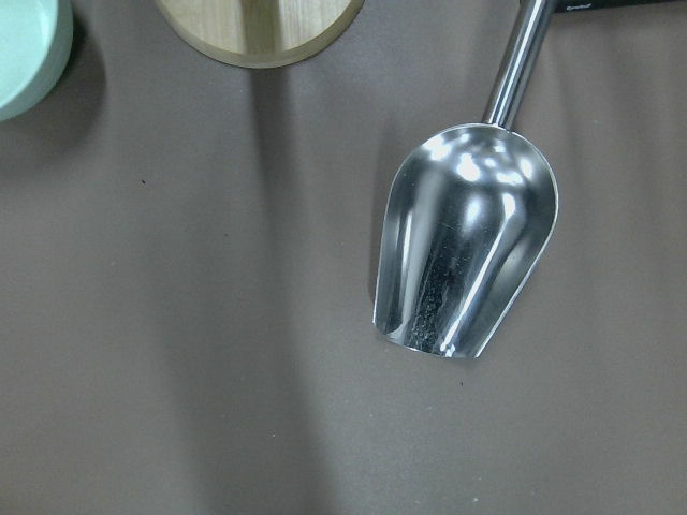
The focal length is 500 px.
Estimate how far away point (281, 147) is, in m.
0.327
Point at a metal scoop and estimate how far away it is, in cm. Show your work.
Position in the image: (473, 204)
Edge pixels: (410, 153), (556, 195)
Apparent size = sqrt((556 - 410)^2 + (195 - 153)^2) = 152 px
Physical size: about 8.7 cm
Distance from the camera = focal length * physical size / apparent size = 500 * 8.7 / 152 = 28.6 cm
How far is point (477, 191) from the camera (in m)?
0.293
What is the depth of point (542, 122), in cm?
32.3
